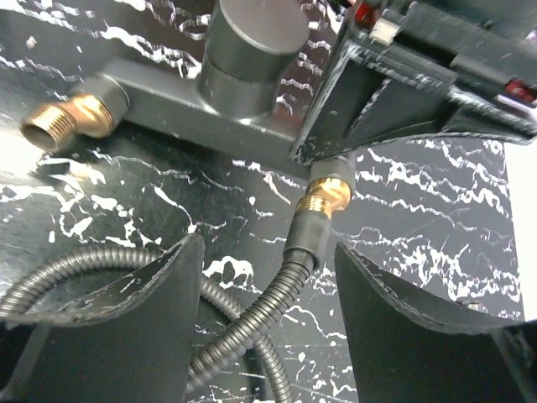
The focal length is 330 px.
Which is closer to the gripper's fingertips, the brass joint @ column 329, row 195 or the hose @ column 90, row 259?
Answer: The brass joint
